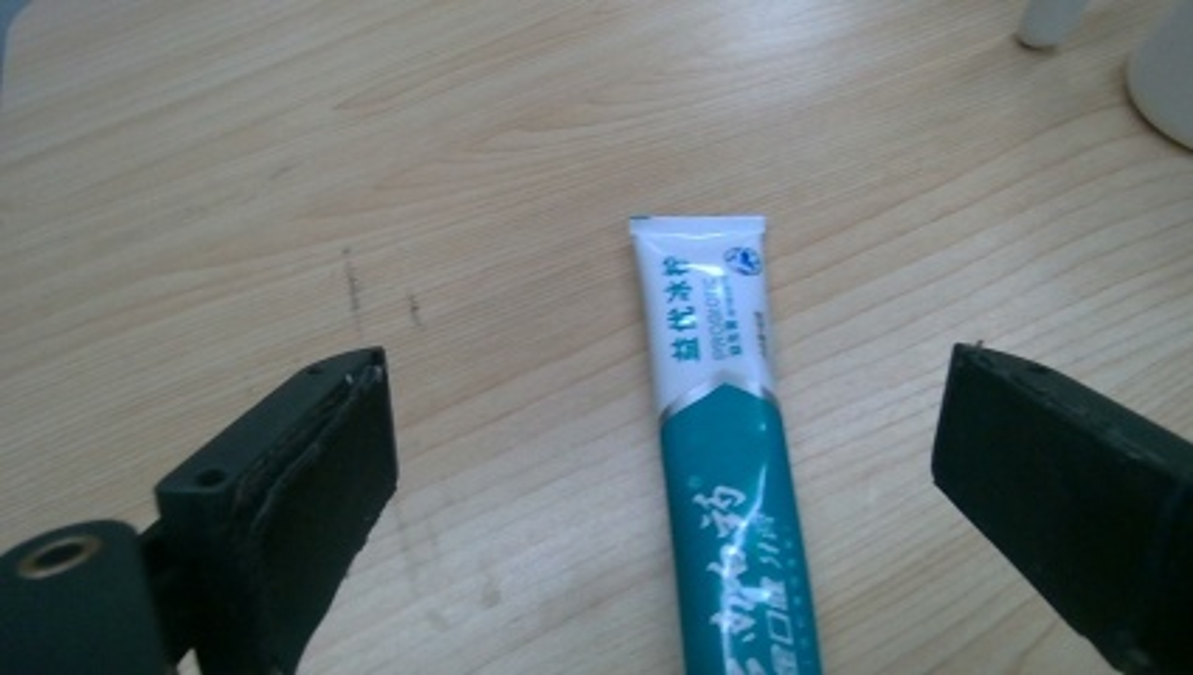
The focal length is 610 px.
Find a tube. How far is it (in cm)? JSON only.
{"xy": [747, 614], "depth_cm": 14.3}
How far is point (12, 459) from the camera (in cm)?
21.2
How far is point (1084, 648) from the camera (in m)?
0.148
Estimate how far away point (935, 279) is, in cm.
19.8
